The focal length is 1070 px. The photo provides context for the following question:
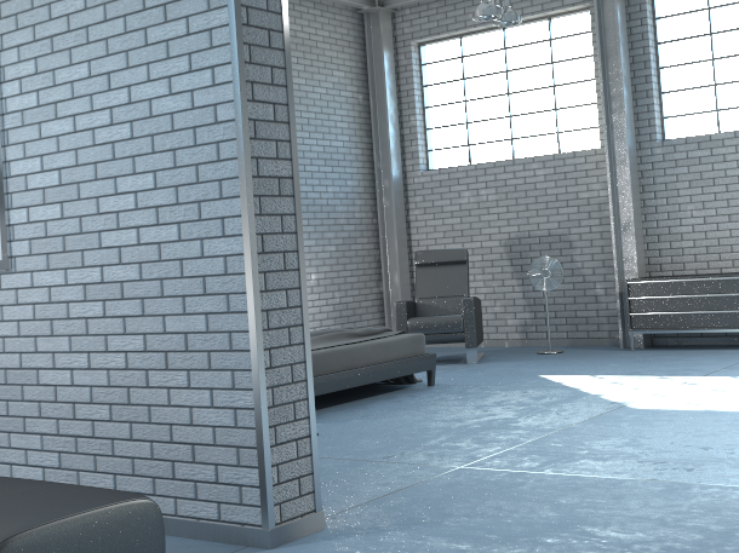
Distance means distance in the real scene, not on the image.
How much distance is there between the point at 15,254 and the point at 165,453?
1.23 metres

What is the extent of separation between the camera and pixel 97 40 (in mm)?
4413

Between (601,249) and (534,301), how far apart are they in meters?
0.94

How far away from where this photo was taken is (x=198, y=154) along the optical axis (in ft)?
13.5

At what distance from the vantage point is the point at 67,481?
4.66m

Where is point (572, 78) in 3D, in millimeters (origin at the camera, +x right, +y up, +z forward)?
(2138, 2093, 11250)

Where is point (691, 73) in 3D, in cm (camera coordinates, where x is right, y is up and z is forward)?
(316, 200, 1051)

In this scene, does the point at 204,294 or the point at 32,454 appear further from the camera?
the point at 32,454

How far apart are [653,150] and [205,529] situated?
7605 mm

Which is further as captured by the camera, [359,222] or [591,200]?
[359,222]

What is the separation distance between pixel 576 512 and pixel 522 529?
1.01ft

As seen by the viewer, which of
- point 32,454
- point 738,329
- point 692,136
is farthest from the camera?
point 692,136

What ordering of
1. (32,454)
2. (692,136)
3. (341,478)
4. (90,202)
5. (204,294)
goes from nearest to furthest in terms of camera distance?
(204,294) → (90,202) → (32,454) → (341,478) → (692,136)

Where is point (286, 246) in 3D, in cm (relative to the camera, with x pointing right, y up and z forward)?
(-32, 12, 413)

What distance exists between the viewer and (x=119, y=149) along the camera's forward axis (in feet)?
14.3

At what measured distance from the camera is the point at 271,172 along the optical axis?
13.4 feet

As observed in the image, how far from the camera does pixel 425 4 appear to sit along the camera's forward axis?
12.0 metres

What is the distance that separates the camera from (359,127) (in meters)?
12.1

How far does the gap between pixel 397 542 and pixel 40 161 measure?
225 cm

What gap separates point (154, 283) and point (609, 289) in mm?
7424

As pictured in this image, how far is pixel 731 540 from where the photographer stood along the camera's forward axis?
145 inches

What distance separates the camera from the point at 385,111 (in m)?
12.1

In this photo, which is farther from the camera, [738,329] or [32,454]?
[738,329]
